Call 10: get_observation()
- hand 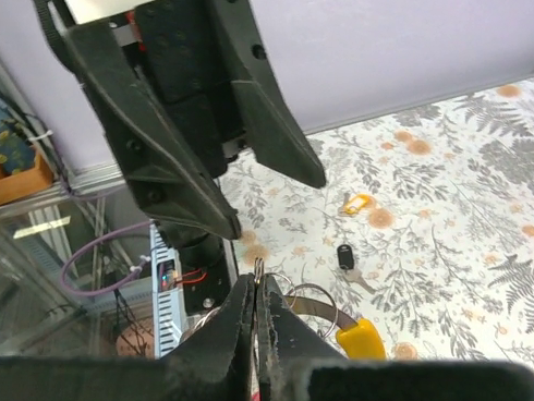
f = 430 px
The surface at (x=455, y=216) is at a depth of 25 inches.
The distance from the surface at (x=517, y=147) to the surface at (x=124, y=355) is 28 inches.
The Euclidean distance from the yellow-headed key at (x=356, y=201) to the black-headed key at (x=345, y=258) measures 5 inches.
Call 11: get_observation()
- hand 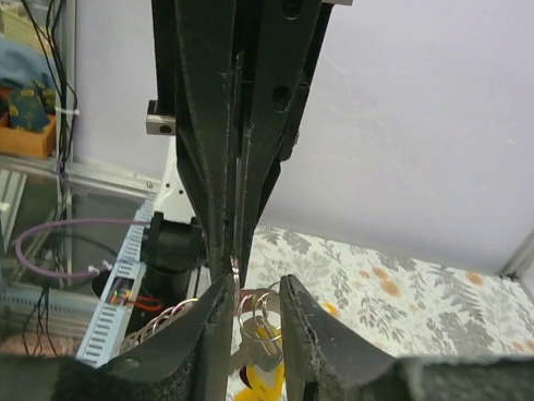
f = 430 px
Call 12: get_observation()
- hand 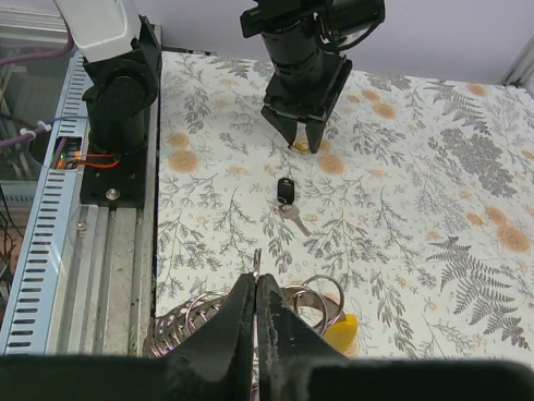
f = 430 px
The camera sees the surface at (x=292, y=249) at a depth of 19 inches.
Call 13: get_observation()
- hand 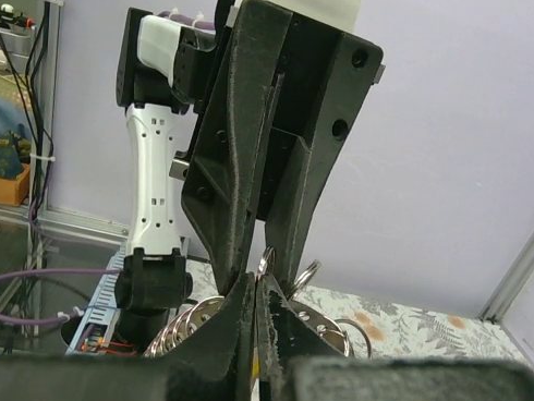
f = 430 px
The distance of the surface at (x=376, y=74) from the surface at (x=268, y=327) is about 5 inches.
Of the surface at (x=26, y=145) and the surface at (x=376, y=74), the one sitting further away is the surface at (x=26, y=145).
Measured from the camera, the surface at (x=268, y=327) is 4 inches away.
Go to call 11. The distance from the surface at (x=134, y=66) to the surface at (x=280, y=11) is 26 inches.
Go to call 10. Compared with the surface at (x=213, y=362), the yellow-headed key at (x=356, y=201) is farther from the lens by 25 inches.
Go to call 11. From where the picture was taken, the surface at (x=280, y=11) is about 6 inches away.
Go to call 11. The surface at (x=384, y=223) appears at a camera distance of 37 inches.
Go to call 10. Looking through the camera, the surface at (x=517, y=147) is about 29 inches away.
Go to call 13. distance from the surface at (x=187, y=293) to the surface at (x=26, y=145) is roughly 22 inches
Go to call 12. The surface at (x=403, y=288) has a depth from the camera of 19 inches.
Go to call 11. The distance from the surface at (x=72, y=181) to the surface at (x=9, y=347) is 15 inches.
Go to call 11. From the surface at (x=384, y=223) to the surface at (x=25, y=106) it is 31 inches.
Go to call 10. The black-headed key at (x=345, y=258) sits 24 inches from the camera.
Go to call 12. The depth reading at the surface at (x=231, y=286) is 17 inches.
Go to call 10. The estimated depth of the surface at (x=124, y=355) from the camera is 22 inches.
